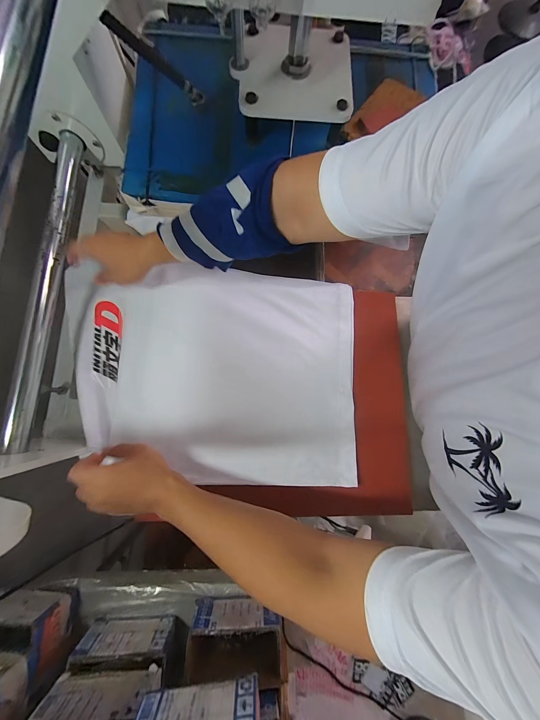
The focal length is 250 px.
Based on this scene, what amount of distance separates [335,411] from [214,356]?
24.5 cm

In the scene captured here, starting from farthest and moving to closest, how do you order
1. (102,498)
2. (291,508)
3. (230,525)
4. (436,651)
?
(291,508) > (102,498) > (230,525) > (436,651)

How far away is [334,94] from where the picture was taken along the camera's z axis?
0.436m

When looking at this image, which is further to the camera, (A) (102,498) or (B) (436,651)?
(A) (102,498)

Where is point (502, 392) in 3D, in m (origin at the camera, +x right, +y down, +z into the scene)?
(0.198, 0.028, 0.210)

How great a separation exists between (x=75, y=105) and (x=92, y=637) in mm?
937

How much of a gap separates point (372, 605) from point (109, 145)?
0.795m

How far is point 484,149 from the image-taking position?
0.536 feet

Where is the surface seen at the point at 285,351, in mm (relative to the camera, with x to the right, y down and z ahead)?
(30, -16, 472)

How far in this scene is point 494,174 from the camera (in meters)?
0.166

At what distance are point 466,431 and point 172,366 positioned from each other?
44.9cm

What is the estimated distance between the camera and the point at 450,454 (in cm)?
27.9

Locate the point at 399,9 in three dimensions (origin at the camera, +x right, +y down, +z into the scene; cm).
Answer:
(16.4, -44.3, 31.1)

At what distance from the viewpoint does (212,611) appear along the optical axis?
0.474 m

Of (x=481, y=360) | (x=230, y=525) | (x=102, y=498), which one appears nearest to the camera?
(x=481, y=360)

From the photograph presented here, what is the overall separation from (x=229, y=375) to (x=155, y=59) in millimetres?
549

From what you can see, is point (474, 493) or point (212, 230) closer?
point (474, 493)

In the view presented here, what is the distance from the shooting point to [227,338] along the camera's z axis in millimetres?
472

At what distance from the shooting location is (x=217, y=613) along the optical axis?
1.531ft

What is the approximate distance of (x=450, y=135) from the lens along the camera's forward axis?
6.92 inches

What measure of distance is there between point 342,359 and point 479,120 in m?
0.343

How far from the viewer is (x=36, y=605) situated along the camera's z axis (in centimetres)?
45.1

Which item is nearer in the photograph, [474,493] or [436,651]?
[436,651]
